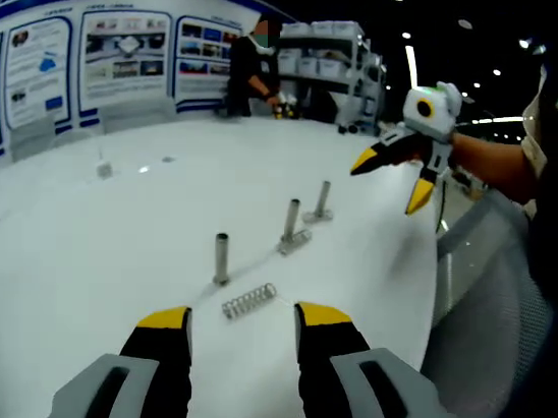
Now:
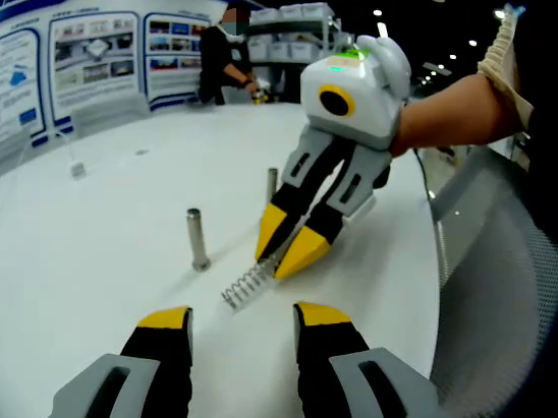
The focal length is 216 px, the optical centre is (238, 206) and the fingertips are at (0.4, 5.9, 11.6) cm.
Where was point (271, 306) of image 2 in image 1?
[279, 315]
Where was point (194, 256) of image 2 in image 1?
[216, 273]
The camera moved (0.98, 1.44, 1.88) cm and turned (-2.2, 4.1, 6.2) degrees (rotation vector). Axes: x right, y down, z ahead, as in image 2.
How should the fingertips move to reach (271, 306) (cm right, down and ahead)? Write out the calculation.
Same point in image 1: (279, 315)
Lens distortion: too large to triangulate
Depth by eye ≈ 15.0 cm
Right of the camera ≈ 2.5 cm
Down from the camera ≈ 7.6 cm
Offset = (right, down, depth) − fingertips = (2.5, 7.6, 15.0) − (0.4, 5.9, 11.6) = (2.1, 1.7, 3.4) cm
Between the fingers? no
